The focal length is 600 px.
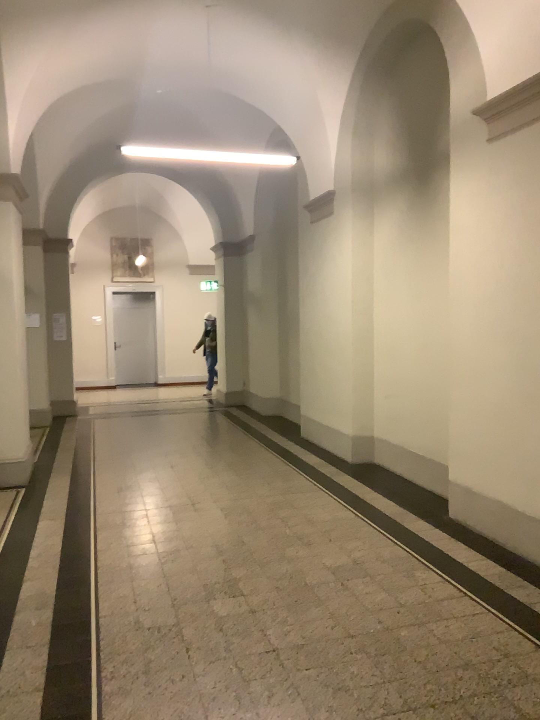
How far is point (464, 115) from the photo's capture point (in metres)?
4.41

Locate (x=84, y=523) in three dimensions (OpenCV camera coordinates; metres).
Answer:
(-1.42, 1.32, 4.62)

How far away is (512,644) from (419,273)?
9.30 feet

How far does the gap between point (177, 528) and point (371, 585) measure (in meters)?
1.62

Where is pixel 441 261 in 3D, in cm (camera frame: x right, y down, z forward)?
(134, -70, 465)

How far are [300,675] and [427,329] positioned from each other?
2.92 meters

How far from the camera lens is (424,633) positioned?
3000mm

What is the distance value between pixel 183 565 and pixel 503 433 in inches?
89.9

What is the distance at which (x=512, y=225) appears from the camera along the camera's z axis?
392cm

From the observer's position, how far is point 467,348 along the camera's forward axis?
4398 millimetres

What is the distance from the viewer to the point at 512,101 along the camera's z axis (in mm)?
3834

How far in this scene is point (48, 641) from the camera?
9.76ft

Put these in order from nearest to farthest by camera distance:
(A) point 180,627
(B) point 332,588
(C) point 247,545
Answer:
(A) point 180,627 → (B) point 332,588 → (C) point 247,545

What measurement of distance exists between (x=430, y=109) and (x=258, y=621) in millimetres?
3865

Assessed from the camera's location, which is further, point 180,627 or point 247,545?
point 247,545

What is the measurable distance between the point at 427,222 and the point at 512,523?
2.31 meters

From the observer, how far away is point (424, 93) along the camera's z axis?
4754 millimetres

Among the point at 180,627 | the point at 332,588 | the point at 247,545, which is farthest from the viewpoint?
the point at 247,545

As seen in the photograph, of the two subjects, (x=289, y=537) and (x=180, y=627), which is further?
(x=289, y=537)

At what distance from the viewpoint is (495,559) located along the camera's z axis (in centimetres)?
385

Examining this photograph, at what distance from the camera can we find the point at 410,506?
16.0 feet

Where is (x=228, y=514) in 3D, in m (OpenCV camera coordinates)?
(-0.33, 1.30, 4.80)
